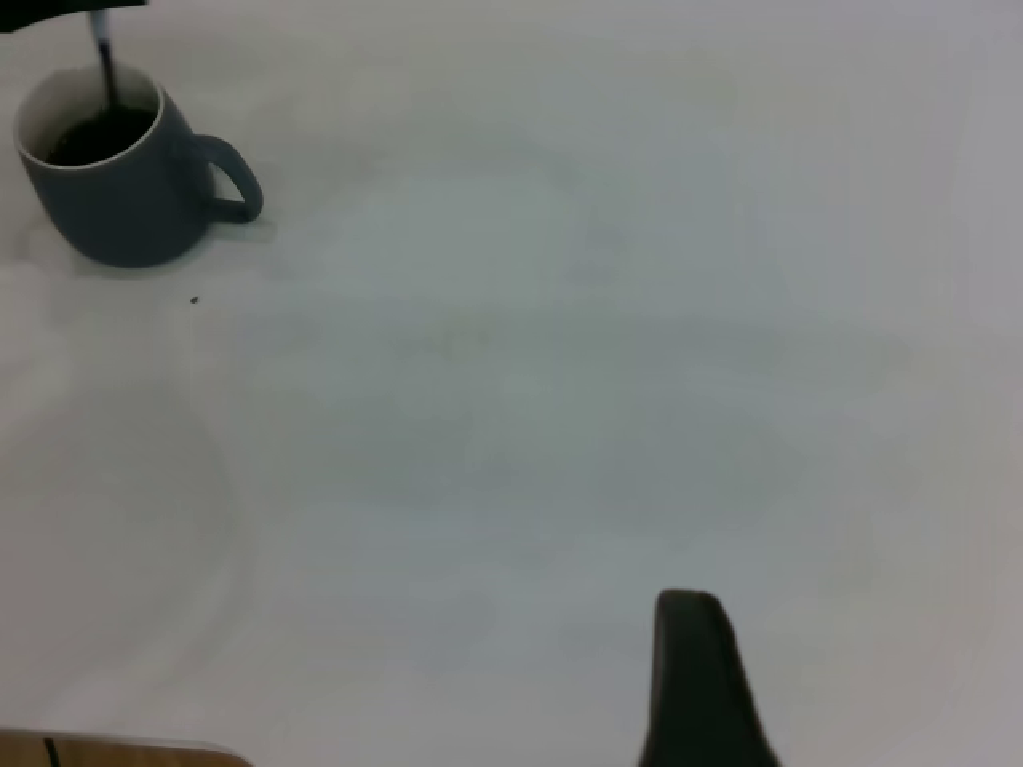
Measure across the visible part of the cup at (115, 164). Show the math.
Actual size ≈ 9.1 cm
Edges: (41, 202), (188, 128)
Size in the image = √((188 - 41)² + (202 - 128)²) = 165 px
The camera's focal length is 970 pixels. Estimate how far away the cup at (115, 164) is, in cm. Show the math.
Depth = focal length · actual size / size in the image = 970 · 9.1 / 165 = 53.5 cm
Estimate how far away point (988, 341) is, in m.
0.55
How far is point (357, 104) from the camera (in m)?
0.64
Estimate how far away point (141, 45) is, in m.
0.67
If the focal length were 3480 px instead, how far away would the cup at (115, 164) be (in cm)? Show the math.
Depth = focal length · actual size / size in the image = 3480 · 9.1 / 165 = 191.9 cm
